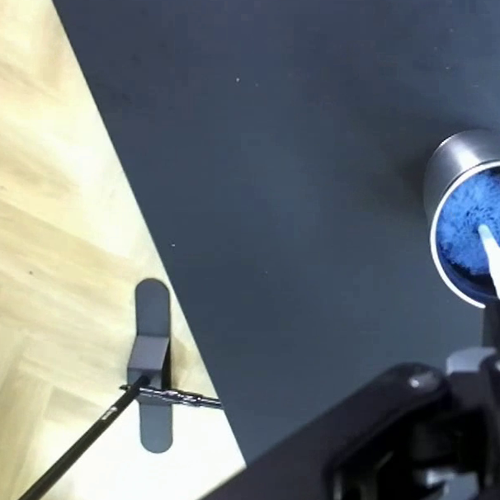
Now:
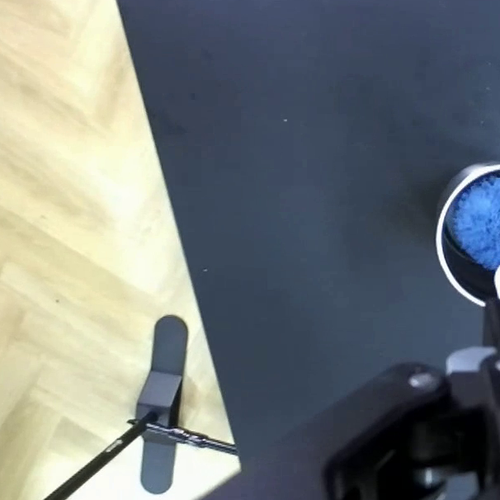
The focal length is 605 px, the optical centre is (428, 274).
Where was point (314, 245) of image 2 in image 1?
[284, 212]
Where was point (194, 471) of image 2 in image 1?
[192, 429]
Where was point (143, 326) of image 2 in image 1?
[123, 291]
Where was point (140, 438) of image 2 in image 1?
[135, 402]
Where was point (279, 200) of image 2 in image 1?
[242, 168]
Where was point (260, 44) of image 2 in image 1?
out of view
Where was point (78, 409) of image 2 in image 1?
[69, 378]
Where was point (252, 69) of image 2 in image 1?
[195, 28]
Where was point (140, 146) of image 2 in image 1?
[93, 104]
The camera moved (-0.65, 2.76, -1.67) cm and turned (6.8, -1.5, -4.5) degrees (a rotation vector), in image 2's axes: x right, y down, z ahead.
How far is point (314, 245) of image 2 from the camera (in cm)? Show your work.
Same point in image 1: (284, 212)
Lens distortion: small
Corrected for the turn = (284, 212) rotated by (-6.8, 1.5, 4.5) degrees = (304, 274)
Disparity in y = 274 - 245 = 29 px
Pixels from centre = 274 - 274 = 0 px
Depth = (focal length × move down - pixels from centre × move ahead) / disparity = (605 × 2.76 - 0 × (-1.67)) / 29 = (1669.8 - 0) / 29 = 1669.8 / 29 = 57.6 cm
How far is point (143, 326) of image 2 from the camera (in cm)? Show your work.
Same point in image 1: (123, 291)
Lens distortion: small
Corrected for the turn = (123, 291) rotated by (-6.8, 1.5, 4.5) degrees = (137, 339)
Disparity in y = 339 - 326 = 13 px
Pixels from centre = 339 - 274 = 65 px
Depth = (focal length × move down - pixels from centre × move ahead) / disparity = (605 × 2.76 - 65 × (-1.67)) / 13 = (1669.8 - (-108.55)) / 13 = 1778.35 / 13 = 136.8 cm
